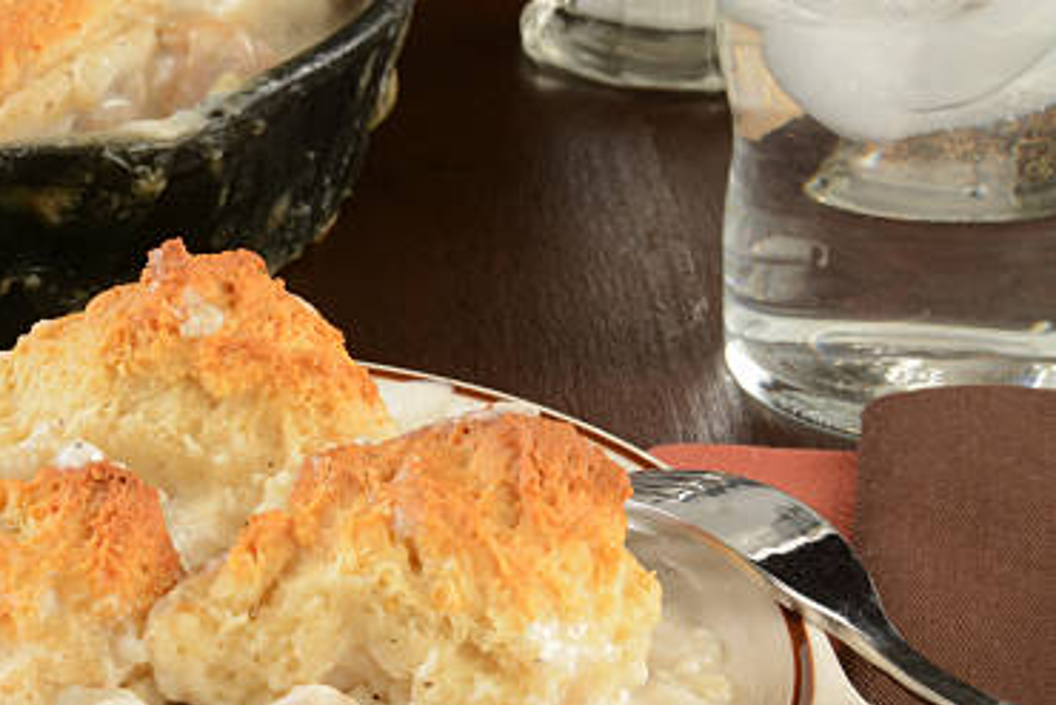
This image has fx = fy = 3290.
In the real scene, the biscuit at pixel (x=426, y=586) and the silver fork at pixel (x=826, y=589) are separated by 7.5 centimetres, point to point.
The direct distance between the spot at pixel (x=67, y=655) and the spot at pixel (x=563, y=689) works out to 6.6 centimetres.
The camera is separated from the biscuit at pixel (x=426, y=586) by 43.7 centimetres.
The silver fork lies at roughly 48.0 centimetres from the camera.
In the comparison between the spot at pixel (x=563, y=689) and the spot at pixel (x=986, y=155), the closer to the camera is the spot at pixel (x=563, y=689).
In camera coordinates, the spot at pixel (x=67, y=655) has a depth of 43.6 centimetres.
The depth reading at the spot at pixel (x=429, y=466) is 44.7 centimetres.
